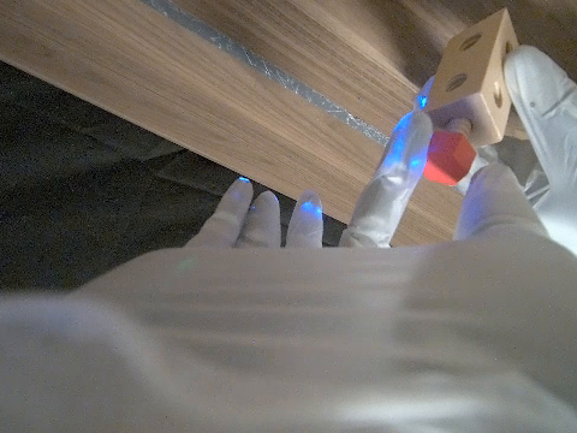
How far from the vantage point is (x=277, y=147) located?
16.04 inches

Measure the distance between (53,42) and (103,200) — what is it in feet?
0.617

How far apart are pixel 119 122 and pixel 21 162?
0.133 meters

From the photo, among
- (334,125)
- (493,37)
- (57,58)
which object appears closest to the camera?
(493,37)

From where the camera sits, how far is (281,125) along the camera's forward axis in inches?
14.12

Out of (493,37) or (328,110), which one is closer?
(493,37)

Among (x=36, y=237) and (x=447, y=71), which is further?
(x=36, y=237)

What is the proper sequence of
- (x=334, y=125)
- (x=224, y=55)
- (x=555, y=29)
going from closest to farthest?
(x=555, y=29)
(x=224, y=55)
(x=334, y=125)

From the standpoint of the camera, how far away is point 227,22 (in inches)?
10.09

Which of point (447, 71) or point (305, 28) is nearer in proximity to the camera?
point (447, 71)

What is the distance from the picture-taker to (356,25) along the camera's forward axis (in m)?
0.218

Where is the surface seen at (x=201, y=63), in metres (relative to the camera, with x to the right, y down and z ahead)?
(-0.093, -0.154, 0.310)

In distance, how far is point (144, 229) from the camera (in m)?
0.456

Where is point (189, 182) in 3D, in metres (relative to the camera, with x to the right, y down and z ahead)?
(-0.171, -0.055, 0.496)

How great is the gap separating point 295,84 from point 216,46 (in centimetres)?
8.4

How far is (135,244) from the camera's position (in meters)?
0.447

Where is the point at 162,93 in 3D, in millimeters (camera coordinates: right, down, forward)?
(-163, -150, 379)

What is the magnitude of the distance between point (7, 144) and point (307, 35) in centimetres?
44.3

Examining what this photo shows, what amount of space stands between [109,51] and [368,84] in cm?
29.9

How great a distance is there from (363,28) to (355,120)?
0.329 ft

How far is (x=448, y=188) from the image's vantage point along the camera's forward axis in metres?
0.361

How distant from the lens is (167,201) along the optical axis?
0.476m

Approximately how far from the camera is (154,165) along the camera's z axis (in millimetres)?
486
